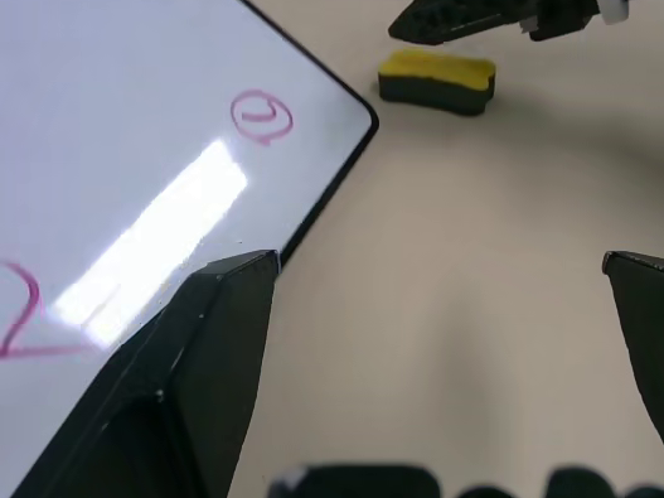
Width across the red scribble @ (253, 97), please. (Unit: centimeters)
2.7 cm
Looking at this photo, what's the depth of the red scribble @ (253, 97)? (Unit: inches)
8.6 in
